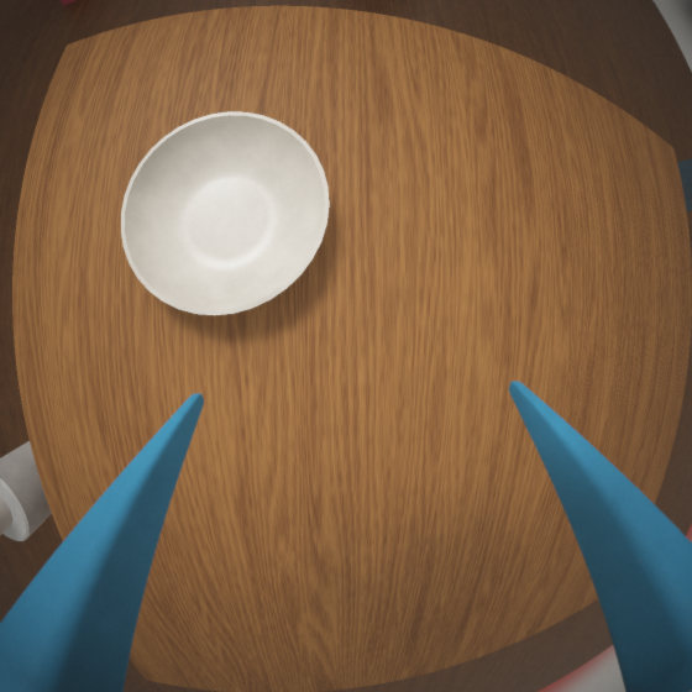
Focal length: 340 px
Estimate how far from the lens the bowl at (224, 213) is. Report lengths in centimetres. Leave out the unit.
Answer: 22.1
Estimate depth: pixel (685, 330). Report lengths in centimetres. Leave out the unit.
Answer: 33.6
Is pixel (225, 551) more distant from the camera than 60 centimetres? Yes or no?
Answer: No
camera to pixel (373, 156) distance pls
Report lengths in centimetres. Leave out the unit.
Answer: 23.7
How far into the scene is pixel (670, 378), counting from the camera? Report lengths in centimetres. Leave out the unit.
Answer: 33.8
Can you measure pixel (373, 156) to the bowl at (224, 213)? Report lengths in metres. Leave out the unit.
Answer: 0.124
